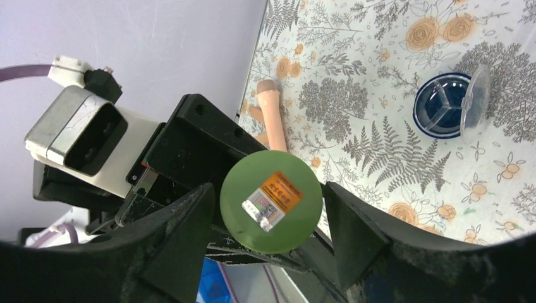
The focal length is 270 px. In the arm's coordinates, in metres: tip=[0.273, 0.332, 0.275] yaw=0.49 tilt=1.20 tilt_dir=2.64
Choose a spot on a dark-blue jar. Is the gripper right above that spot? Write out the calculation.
Dark-blue jar: at (441, 106)
Where the gripper would land: (269, 188)
Gap right in the image ~ -0.019 m, after correcting for the viewing angle (in raw pixels, the point is right of the landing spot)
Gap up in the image ~ 0.078 m
Image right, in the arm's axes = (cos(yaw), sin(yaw)) = (cos(0.49), sin(0.49)) = (0.882, 0.471)
Image up, in the arm's axes = (-sin(yaw), cos(yaw)) = (-0.471, 0.882)
Move = gap right * image right + gap up * image up = -0.019 * (0.882, 0.471) + 0.078 * (-0.471, 0.882) = (-0.053, 0.060) m
Goal = tip + move = (0.273, 0.332) + (-0.053, 0.060) = (0.220, 0.392) m
Length of the move = sqrt((-0.053)**2 + 0.060**2) = 0.080 m
Lined up (within 0.02 m)? 0.080 >= 0.02, so no
